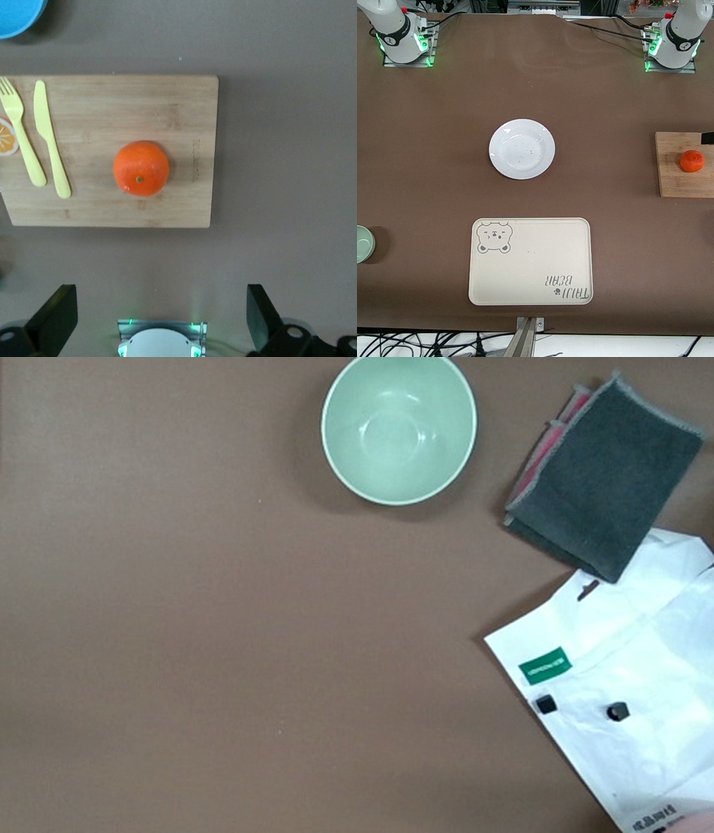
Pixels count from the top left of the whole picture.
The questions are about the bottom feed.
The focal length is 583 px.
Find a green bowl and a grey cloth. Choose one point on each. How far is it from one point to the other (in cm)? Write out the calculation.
Green bowl: pixel (397, 425), depth ≈ 49.3 cm
Grey cloth: pixel (607, 473), depth ≈ 48.9 cm
Offset across the image ≈ 18.3 cm
Depth offset = 49.3 − 48.9 = 0.4 cm
Total distance = √(offset across the image² + depth offset²) = √(18.3² + 0.4²) = 18.3 cm
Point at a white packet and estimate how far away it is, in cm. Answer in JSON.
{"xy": [645, 695], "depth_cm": 53.5}
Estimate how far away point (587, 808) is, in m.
0.563
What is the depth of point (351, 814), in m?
0.574
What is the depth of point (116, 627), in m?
0.547
